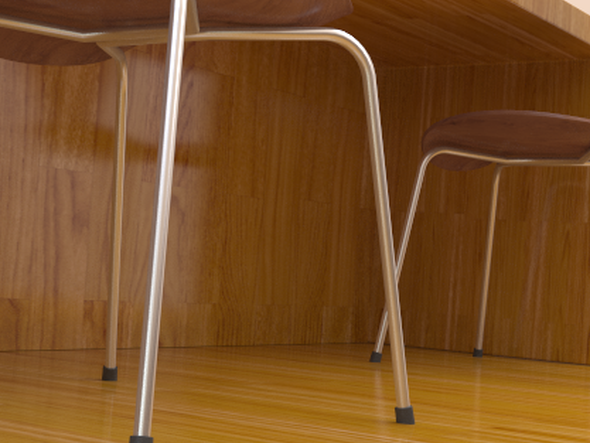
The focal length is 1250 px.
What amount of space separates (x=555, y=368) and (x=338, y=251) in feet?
1.58

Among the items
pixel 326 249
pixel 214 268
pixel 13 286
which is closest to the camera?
pixel 13 286

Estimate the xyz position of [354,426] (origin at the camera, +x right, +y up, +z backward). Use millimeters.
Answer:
(53, -185, -1139)

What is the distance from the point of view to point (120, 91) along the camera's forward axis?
1.33 meters

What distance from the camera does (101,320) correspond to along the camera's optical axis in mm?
1842

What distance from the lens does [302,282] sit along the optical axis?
92.1 inches

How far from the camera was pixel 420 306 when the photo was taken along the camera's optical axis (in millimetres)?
2516

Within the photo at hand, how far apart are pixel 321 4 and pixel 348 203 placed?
4.44 feet

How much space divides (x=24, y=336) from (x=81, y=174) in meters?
0.25

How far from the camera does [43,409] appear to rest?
1.08m

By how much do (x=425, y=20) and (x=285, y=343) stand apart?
0.62m

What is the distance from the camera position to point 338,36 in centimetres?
116

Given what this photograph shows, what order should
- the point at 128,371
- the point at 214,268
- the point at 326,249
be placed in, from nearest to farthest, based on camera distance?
the point at 128,371 < the point at 214,268 < the point at 326,249

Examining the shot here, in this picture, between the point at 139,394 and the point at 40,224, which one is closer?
the point at 139,394

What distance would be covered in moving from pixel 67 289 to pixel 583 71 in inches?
43.6

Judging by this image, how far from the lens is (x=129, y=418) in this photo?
3.50ft

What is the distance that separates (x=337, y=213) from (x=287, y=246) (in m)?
0.19

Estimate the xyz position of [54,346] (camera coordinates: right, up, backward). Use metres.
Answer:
(-0.34, -0.18, -1.75)

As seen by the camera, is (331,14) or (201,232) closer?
(331,14)

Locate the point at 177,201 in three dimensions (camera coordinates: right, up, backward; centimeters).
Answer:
(-19, 3, -200)

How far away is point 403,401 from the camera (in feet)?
3.91

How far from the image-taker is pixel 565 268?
7.80 feet

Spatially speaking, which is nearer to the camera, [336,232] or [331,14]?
[331,14]
